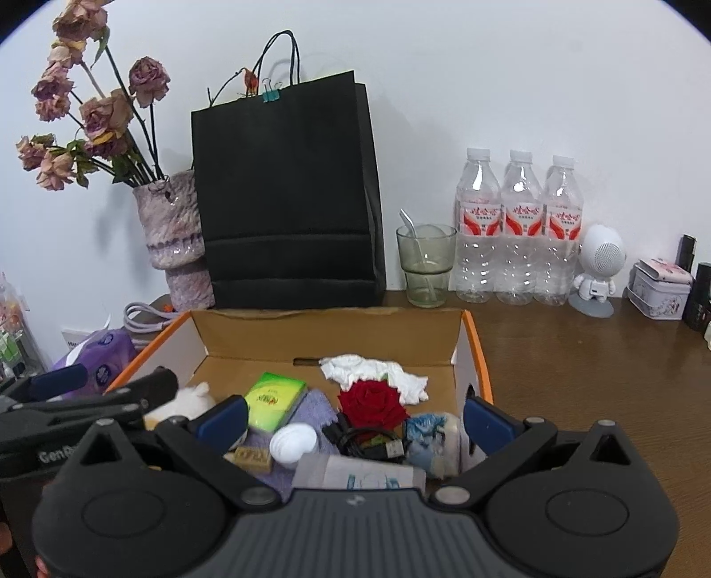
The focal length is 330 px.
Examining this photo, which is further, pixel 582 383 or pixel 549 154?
pixel 549 154

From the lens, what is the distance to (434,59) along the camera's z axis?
0.357 m

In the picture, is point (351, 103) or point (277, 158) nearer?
point (351, 103)

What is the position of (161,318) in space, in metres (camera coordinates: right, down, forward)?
(-0.358, -0.004, 0.535)

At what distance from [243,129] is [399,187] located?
0.800ft

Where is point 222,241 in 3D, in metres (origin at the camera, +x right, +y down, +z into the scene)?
(-0.197, -0.116, 0.450)

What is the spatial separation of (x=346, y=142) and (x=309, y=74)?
0.624 feet

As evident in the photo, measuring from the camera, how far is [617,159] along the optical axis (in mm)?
354

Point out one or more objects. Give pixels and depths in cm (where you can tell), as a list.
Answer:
- bench (578, 356): 34.6 cm
- small white jar (293, 443): 25.8 cm
- black cable (365, 440)

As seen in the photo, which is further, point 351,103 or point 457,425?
point 351,103

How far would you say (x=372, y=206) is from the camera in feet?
1.320

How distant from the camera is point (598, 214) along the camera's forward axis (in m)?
0.409

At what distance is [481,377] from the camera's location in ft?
0.769

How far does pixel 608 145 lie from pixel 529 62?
17.6cm

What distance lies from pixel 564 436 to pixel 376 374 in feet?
0.789

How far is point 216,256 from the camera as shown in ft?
1.509

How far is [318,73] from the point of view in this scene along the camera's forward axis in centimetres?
39.9

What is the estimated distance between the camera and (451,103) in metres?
0.389
